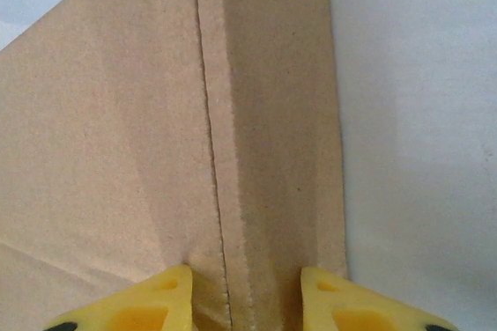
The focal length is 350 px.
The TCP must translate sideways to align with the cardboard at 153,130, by 2.5 cm to the left.
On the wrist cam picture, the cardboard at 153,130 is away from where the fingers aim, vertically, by 3.9 cm up.
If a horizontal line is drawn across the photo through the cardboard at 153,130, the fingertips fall below it.
